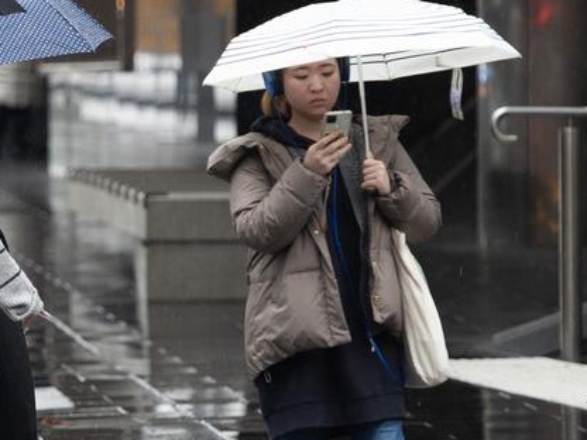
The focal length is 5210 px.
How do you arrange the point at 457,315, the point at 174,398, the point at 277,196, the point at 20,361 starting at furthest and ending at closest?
the point at 457,315, the point at 174,398, the point at 20,361, the point at 277,196

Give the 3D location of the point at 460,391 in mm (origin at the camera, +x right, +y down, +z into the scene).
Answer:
(737, 757, 23055)

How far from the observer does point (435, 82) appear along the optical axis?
136 feet

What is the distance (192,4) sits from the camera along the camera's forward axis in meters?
40.1

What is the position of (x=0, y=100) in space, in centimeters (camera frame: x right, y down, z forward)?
(-298, -121, 5295)

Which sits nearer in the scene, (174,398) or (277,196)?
(277,196)

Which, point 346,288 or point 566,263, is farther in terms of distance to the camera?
point 566,263

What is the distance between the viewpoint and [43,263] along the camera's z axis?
34649mm

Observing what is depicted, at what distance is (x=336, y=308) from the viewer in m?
13.5

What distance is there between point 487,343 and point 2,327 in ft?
33.9

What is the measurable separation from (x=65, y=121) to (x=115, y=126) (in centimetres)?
337

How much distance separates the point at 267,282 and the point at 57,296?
56.9 ft

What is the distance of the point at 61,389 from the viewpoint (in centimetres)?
2350

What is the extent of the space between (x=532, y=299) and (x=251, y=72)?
16.6 meters

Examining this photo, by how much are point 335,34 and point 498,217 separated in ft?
72.6

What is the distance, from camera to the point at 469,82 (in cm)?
3818

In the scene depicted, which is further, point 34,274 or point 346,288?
point 34,274

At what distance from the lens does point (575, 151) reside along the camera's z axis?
24.7 meters

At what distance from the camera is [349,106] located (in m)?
35.1

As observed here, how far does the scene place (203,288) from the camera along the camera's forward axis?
28.9 meters

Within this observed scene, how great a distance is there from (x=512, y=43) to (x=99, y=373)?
10.7 metres

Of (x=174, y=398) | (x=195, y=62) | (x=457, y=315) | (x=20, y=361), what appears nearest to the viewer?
(x=20, y=361)

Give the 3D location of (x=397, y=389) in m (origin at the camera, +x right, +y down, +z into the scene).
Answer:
(0.27, 0.45, 13.76)
